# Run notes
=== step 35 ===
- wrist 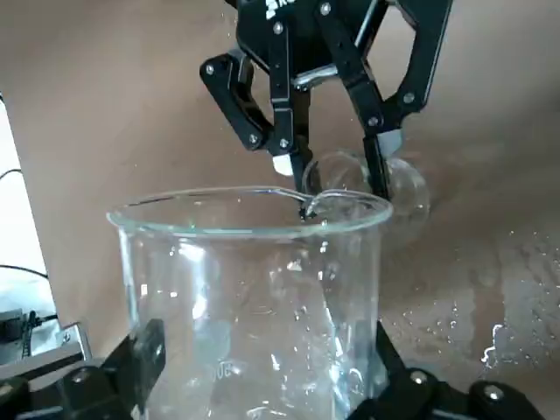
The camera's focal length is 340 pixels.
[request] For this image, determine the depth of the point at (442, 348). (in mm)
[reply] 306
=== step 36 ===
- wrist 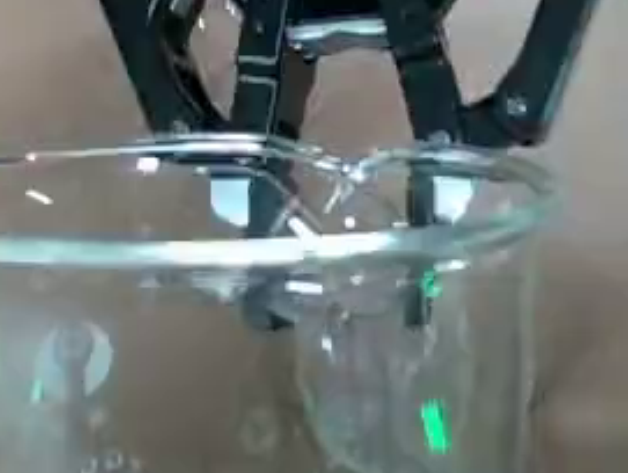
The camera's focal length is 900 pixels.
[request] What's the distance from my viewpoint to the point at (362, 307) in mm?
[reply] 210
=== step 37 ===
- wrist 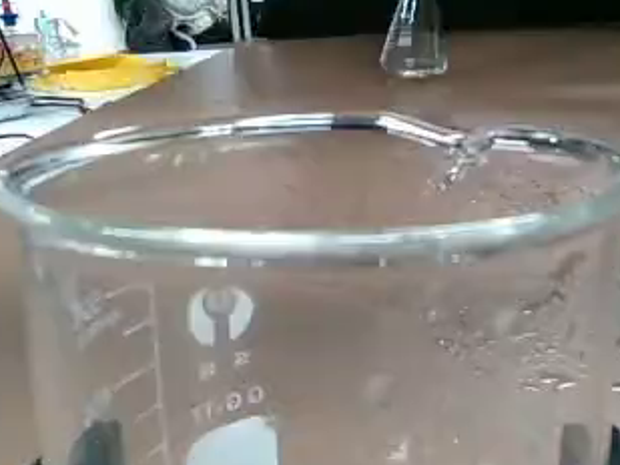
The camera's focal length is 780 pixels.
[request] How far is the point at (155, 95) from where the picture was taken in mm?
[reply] 1035
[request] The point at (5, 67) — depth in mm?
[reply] 1240
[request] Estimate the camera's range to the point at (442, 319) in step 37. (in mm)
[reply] 116
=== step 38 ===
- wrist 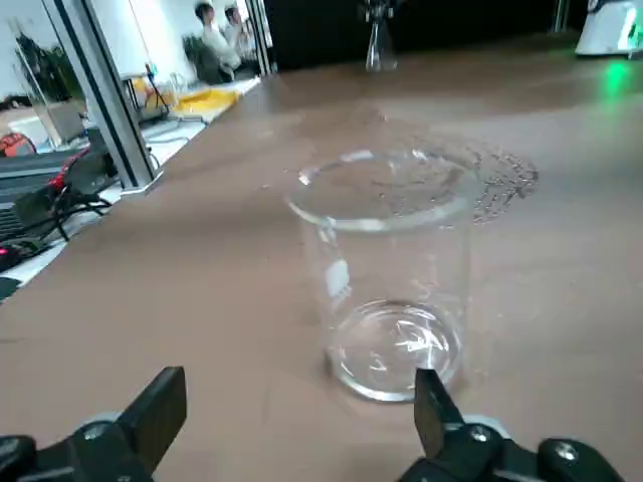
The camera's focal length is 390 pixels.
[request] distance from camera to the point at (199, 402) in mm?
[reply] 242
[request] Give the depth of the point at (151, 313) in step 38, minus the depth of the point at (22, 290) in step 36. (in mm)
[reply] 164
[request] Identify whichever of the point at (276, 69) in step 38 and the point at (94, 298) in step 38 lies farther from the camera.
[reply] point at (276, 69) in step 38
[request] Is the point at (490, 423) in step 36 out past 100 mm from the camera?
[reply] Yes.
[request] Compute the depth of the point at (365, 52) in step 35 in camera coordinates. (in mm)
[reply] 157
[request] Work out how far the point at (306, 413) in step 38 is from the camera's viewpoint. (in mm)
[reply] 224
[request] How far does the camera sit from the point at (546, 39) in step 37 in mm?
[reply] 1309
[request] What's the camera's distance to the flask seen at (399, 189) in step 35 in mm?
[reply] 327
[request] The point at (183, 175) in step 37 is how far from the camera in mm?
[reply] 195
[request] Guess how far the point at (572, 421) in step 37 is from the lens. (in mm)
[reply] 127
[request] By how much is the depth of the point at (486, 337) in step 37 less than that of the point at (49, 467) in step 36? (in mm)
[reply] 47
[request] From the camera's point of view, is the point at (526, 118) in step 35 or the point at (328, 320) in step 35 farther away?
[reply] point at (526, 118) in step 35
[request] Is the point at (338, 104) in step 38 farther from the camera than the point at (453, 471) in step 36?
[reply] Yes.
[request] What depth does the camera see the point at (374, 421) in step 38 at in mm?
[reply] 213
